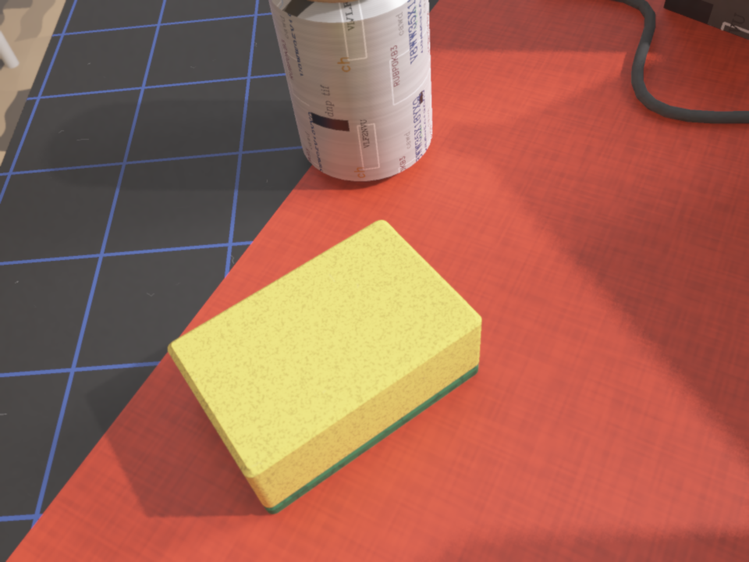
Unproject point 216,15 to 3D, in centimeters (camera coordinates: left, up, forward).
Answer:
(9.5, 16.0, 42.9)

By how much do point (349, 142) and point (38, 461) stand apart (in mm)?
176

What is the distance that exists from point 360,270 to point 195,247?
0.10 metres

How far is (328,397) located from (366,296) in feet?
0.13

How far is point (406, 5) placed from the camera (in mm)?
265

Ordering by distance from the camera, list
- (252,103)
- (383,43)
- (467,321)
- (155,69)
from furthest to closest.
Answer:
(155,69), (252,103), (383,43), (467,321)

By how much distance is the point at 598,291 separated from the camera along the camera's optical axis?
0.29m

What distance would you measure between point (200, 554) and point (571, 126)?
250 millimetres

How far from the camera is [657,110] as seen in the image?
34.1 cm

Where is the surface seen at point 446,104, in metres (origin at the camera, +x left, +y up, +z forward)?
(-0.037, 0.090, 0.362)

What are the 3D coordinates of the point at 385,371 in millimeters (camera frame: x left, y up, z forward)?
(-3, -29, 231)

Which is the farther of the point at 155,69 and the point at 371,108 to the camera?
the point at 155,69

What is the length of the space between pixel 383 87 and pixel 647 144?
13.3cm

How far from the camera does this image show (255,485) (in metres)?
0.22

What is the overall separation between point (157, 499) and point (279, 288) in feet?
0.28

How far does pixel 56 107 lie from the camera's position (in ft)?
1.28

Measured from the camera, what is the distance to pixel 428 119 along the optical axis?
0.33m

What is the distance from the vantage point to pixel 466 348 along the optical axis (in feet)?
0.81

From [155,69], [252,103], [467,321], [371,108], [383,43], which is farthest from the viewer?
[155,69]

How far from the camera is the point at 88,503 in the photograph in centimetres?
25.2

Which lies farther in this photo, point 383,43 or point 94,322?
point 94,322

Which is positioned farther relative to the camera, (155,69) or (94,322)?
(155,69)

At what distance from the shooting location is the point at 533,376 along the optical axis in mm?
266
